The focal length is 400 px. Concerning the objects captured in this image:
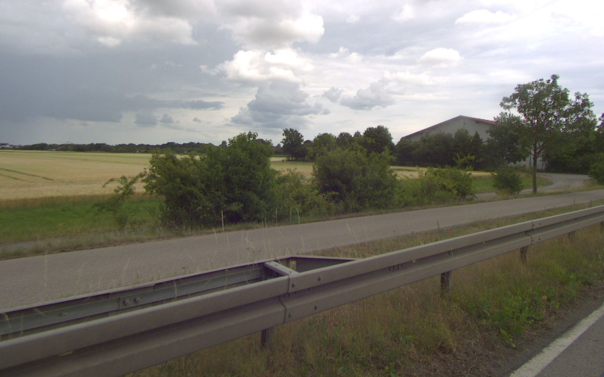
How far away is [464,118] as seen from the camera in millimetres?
76782

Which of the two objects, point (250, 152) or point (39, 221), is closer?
point (250, 152)

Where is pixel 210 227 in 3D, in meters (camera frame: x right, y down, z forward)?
(-2.27, 0.92, 9.96)

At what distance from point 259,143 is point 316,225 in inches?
119

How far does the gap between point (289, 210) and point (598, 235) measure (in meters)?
7.10

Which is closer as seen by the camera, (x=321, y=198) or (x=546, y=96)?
(x=321, y=198)

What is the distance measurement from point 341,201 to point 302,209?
6.96ft

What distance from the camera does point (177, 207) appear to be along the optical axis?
1025cm

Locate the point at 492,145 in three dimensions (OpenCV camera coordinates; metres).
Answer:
(29.81, -6.56, 61.48)

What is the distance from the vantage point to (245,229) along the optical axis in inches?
351

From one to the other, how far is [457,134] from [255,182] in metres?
59.9

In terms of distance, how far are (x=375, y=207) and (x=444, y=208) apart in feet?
8.08

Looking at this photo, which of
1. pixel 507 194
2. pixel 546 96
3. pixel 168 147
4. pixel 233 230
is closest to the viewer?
pixel 233 230

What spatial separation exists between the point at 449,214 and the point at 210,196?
22.6 ft

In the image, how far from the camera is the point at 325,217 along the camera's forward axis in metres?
11.3

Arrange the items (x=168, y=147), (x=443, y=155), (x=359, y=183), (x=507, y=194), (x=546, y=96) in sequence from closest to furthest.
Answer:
(x=168, y=147)
(x=359, y=183)
(x=507, y=194)
(x=546, y=96)
(x=443, y=155)

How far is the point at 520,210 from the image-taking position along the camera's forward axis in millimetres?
12972

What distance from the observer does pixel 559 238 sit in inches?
255

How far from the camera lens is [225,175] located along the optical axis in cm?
1023

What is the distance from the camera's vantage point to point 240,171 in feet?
33.4

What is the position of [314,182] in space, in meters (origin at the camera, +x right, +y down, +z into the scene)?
(0.41, -0.21, 13.22)

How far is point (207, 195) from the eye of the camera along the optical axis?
10.0 m

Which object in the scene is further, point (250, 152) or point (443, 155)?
point (443, 155)
